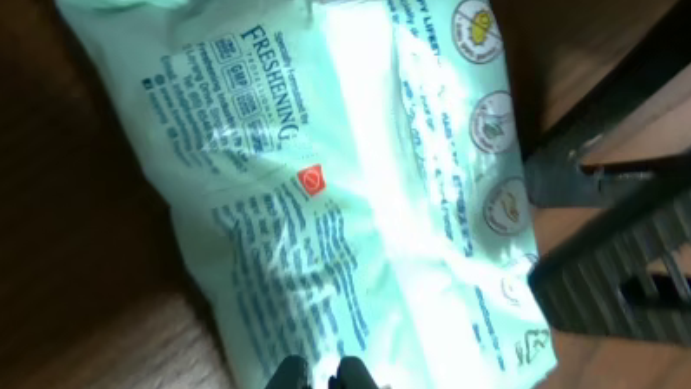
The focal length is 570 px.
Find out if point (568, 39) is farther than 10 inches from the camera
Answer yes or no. no
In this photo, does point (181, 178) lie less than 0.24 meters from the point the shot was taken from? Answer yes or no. yes
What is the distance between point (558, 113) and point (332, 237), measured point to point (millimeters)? 88 millimeters
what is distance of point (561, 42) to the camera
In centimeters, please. 15.9 centimeters
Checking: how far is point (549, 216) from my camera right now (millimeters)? 161 millimeters
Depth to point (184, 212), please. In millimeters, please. 102 millimeters
